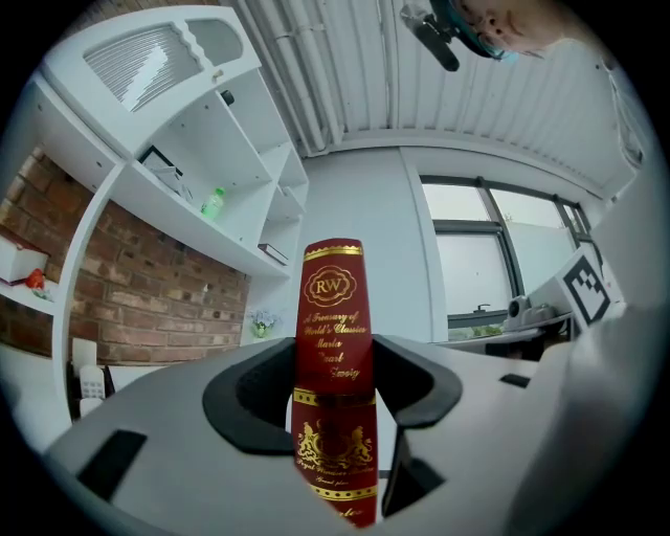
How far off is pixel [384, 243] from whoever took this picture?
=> around 104.6 centimetres
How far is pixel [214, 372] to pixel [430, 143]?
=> around 202.2 centimetres
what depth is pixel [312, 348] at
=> around 9.7 centimetres
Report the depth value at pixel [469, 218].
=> around 127.2 centimetres
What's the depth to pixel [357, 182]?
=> around 131.1 centimetres
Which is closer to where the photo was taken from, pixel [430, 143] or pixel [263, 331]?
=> pixel [263, 331]
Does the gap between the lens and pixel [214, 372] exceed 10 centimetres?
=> no
